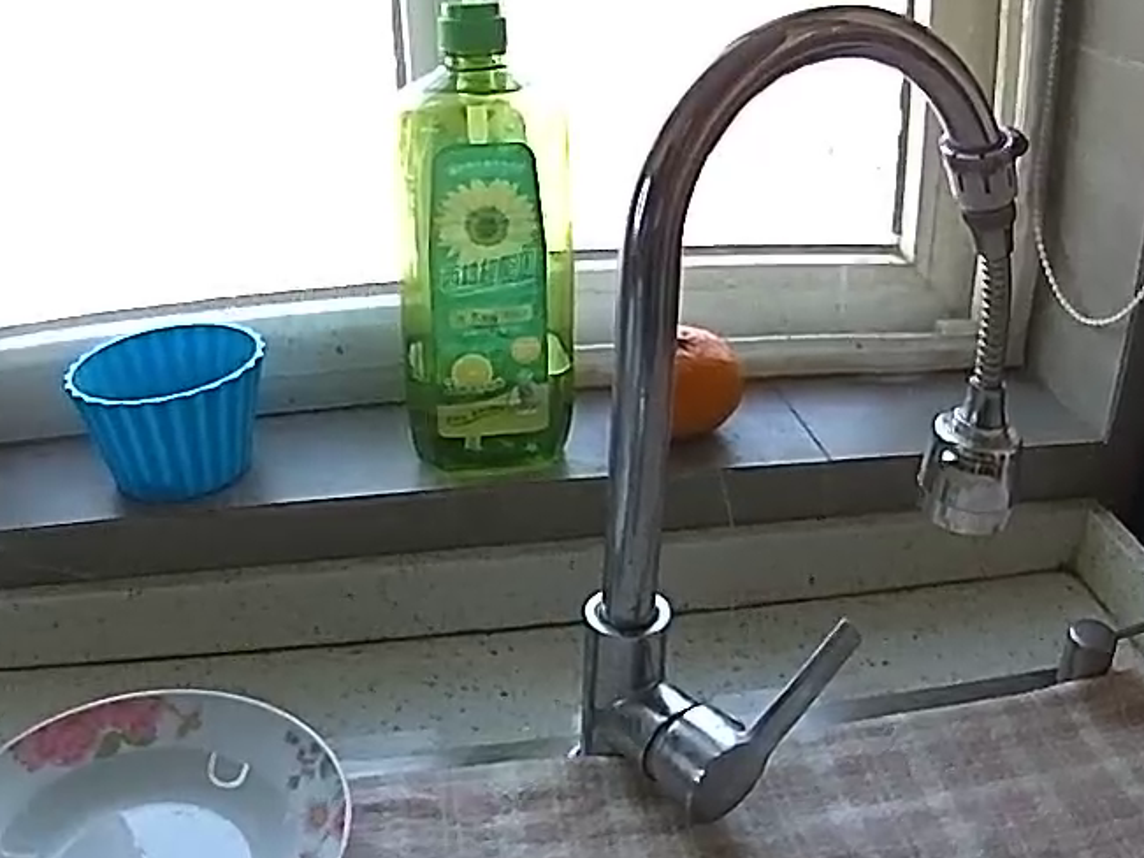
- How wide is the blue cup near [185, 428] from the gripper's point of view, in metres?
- 0.09 metres
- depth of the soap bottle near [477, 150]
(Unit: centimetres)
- 49 centimetres
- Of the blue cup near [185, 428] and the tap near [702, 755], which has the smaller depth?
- the tap
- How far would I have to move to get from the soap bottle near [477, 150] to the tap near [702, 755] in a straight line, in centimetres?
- 30 centimetres
